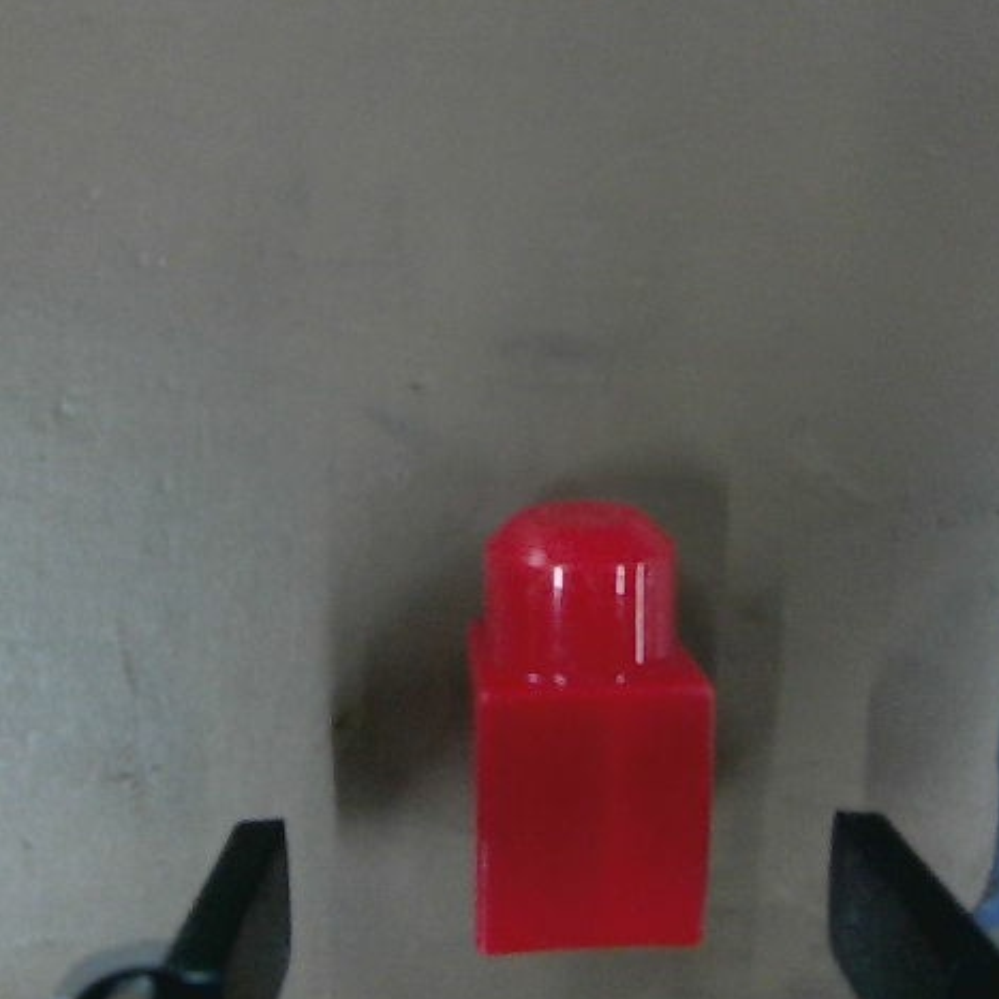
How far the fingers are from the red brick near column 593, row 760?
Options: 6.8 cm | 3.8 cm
3.8 cm
